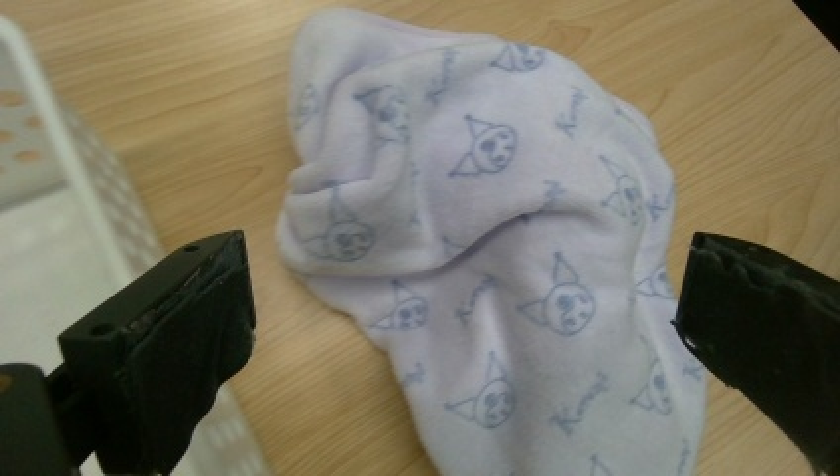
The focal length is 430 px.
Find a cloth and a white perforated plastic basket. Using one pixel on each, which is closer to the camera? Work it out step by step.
Cloth: at (474, 229), depth ~ 17.2 cm
White perforated plastic basket: at (80, 244), depth ~ 20.2 cm
Comparison: 17.2 < 20.2
Answer: cloth
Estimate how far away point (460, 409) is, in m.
0.17
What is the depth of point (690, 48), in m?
0.30
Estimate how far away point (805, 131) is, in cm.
29.2
